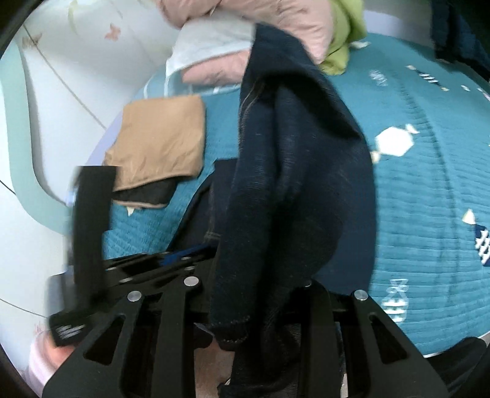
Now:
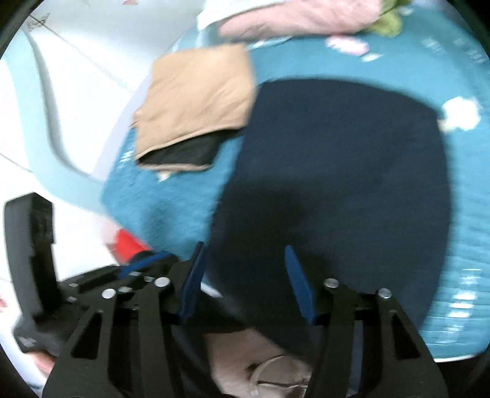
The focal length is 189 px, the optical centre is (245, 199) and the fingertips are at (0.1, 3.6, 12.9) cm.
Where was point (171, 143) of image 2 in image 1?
[135, 185]
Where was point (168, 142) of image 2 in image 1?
[133, 184]
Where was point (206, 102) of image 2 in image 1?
[164, 151]
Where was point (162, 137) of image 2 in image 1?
[129, 179]
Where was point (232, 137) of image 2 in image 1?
[184, 181]
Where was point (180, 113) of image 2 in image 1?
[143, 158]
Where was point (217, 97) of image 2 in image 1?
[173, 147]
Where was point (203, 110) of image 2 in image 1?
[161, 158]
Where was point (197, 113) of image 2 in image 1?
[156, 160]
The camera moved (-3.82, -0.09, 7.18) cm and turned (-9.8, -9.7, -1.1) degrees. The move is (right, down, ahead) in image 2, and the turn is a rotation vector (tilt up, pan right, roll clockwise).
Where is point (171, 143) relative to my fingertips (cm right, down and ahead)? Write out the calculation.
In image 1: (135, 185)
Lens distortion: too large to triangulate
Estimated depth ≈ 27.1 cm
Right of the camera ≈ -11.6 cm
Down from the camera ≈ -8.8 cm
Offset = (right, down, depth) - fingertips = (-11.6, -8.8, 27.1) - (0.1, 3.6, 12.9) = (-11.7, -12.4, 14.2) cm
Between the fingers? no
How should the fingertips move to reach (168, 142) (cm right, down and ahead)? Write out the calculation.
In image 1: (133, 184)
Lens distortion: too large to triangulate
Estimated depth ≈ 27.2 cm
Right of the camera ≈ -12.1 cm
Down from the camera ≈ -9.0 cm
Offset = (right, down, depth) - fingertips = (-12.1, -9.0, 27.2) - (0.1, 3.6, 12.9) = (-12.2, -12.6, 14.3) cm
Between the fingers? no
